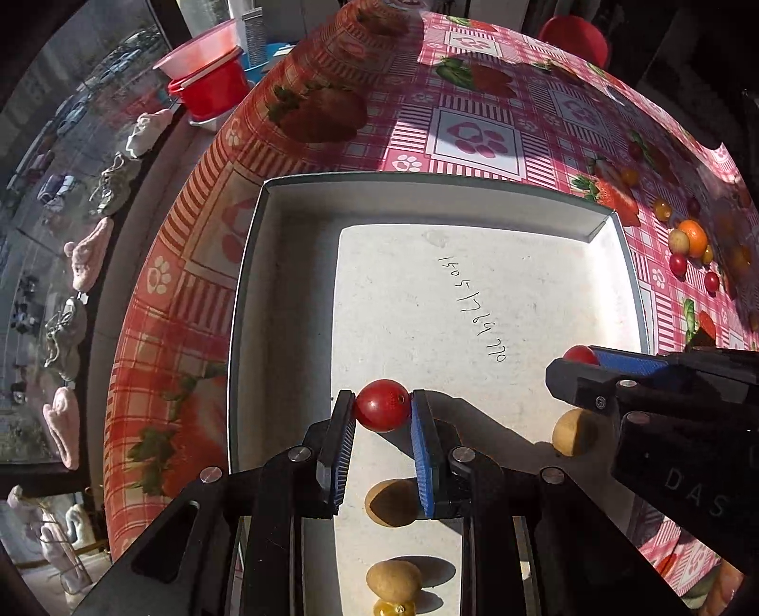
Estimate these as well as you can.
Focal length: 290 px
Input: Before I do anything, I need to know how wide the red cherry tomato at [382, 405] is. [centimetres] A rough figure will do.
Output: Close to 2 centimetres.
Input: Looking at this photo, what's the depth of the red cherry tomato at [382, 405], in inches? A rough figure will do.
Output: 4 inches from the camera.
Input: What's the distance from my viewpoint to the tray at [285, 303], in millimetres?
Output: Close to 149 millimetres.
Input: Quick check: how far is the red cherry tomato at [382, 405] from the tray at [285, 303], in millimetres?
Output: Around 78 millimetres, point to point.
